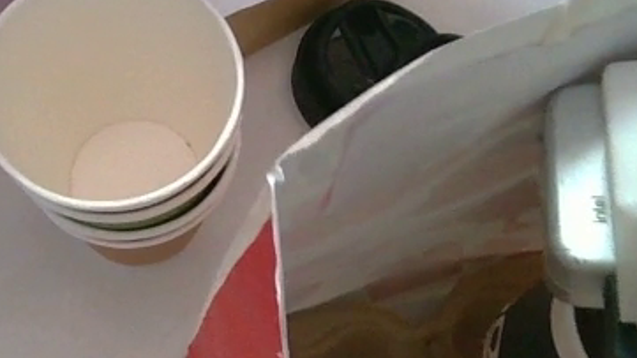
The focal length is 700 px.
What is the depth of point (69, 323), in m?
0.345
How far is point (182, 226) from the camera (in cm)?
26.8
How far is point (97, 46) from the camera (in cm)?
26.9
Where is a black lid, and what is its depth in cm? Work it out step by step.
Position in the image: (364, 37)
Edge pixels: (293, 86), (411, 12)
Size in pixels = sqrt((411 - 293)^2 + (86 - 12)^2) = 139 px
Actual size: about 7.7 cm
Depth = focal length * actual size / size in pixels = 700 * 7.7 / 139 = 38.8 cm
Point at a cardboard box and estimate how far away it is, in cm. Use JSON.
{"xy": [274, 11], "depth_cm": 36.9}
